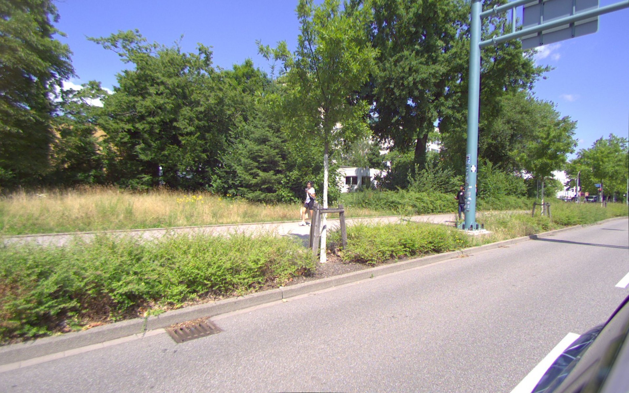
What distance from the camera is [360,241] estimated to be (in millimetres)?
6562

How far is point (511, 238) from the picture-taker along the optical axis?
34.0 feet

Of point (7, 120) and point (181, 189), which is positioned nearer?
point (7, 120)

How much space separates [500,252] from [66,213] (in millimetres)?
12169

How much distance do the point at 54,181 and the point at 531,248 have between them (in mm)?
22720

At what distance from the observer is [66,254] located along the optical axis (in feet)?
14.2

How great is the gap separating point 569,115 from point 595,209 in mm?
19144

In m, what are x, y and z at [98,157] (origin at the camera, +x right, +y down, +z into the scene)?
(-11.80, -1.89, 18.14)

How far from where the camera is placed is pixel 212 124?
23.4 metres

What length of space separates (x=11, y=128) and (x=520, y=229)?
1732 centimetres

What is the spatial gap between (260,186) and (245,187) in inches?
155

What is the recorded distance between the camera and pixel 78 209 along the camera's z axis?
9.92m

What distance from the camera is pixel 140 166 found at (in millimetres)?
20807

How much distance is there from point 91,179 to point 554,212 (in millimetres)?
25274

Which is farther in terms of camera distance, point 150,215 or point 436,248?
point 150,215

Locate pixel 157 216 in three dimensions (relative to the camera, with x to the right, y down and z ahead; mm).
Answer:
(-5410, 818, 11534)

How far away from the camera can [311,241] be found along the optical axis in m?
6.49

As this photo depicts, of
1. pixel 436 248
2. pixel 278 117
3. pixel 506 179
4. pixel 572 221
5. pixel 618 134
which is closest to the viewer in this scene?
pixel 278 117

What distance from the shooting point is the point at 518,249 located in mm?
9117

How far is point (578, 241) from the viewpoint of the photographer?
10.7 metres

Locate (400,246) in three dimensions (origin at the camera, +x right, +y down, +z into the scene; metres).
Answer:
(2.12, 1.21, 7.64)

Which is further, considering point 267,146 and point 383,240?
point 267,146

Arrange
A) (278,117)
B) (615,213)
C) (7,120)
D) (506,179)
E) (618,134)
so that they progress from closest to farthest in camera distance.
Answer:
(278,117) → (7,120) → (615,213) → (506,179) → (618,134)
